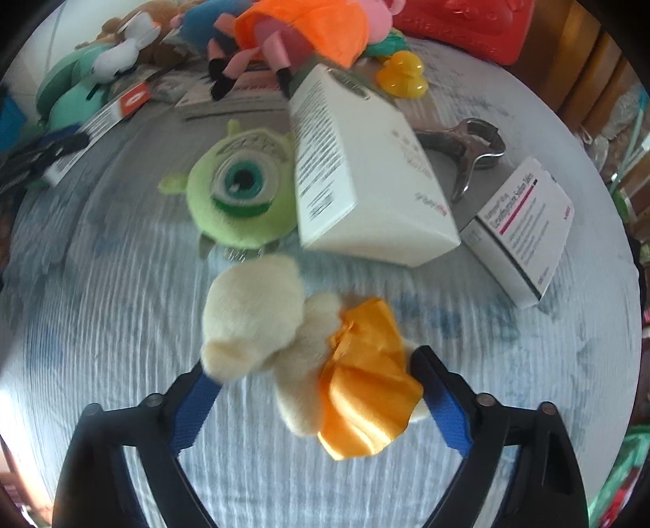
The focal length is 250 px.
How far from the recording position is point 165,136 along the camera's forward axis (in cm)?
19.0

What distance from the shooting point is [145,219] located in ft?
0.521

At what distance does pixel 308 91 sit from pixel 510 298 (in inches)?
6.98

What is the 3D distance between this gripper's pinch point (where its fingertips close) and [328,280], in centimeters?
3.6

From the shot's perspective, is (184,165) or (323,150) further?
(184,165)

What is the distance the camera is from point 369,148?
0.301ft

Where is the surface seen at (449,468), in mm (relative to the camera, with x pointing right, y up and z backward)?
(77, -114, -101)

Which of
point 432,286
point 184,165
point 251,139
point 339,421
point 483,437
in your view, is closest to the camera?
point 483,437

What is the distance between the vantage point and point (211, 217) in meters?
0.111

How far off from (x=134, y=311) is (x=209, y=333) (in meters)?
0.102

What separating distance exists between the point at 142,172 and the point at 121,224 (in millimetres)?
57

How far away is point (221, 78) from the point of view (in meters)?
0.161

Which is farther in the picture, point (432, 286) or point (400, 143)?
point (432, 286)

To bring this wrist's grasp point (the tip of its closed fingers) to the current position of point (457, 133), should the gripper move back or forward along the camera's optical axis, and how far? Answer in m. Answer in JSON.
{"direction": "forward", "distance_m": 0.027}

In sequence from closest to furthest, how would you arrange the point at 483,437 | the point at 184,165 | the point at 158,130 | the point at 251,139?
the point at 483,437 < the point at 251,139 < the point at 184,165 < the point at 158,130

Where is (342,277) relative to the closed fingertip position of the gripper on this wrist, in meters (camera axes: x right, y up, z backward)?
(0.012, 0.036, -0.010)

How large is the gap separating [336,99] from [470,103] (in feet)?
0.750

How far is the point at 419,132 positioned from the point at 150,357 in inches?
10.15

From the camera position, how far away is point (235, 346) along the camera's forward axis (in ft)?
0.267

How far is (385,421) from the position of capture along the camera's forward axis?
7.8 cm

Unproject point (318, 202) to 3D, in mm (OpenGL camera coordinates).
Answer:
(0, 28, -92)

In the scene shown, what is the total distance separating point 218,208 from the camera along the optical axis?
0.109m

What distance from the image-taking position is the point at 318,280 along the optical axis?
0.456 ft

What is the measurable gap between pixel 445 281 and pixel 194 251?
0.517ft

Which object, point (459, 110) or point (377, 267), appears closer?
point (377, 267)

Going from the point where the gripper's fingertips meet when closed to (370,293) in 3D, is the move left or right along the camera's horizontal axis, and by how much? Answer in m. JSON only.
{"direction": "right", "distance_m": 0.027}

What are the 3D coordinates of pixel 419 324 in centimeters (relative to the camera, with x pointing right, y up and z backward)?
(5.6, -2.6, -12.9)
